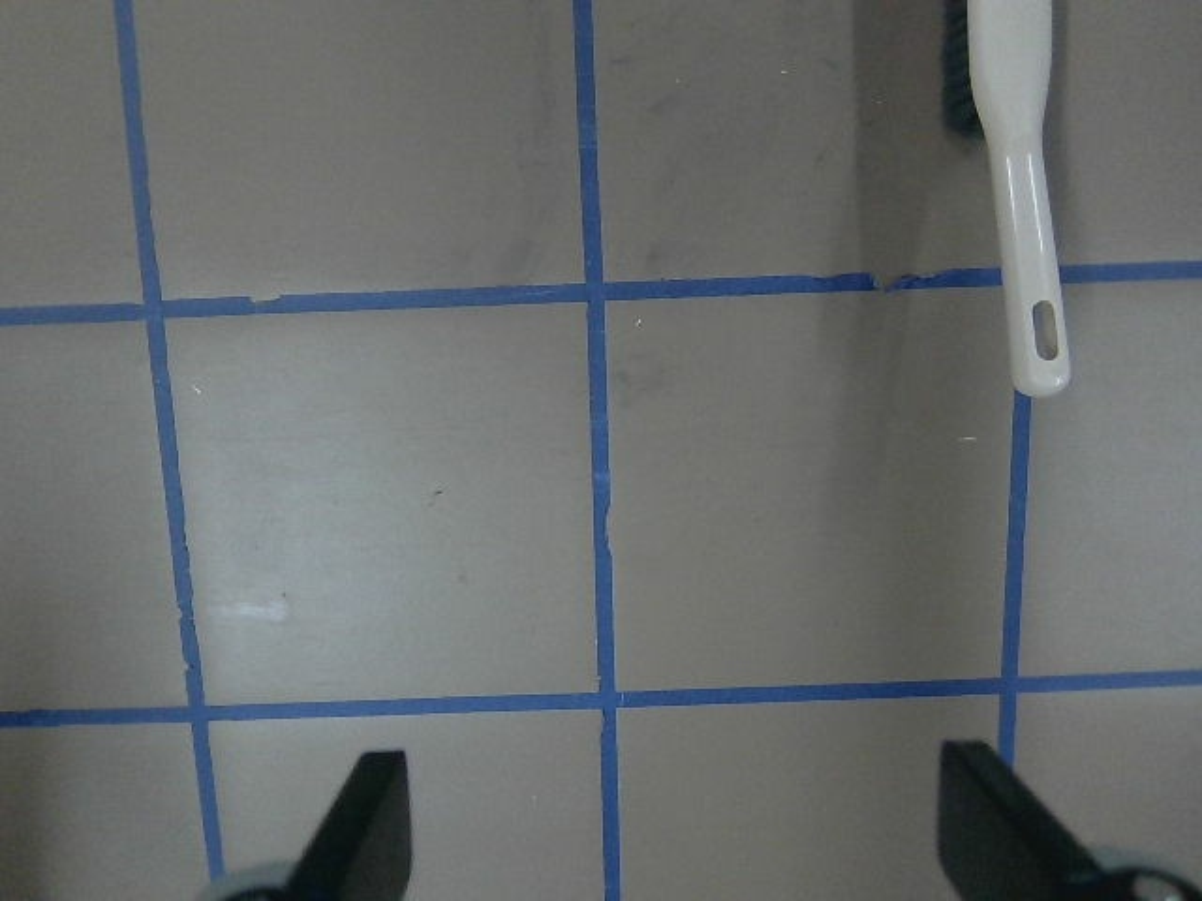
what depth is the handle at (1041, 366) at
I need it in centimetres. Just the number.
39.7
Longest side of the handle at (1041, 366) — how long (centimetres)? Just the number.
12.1
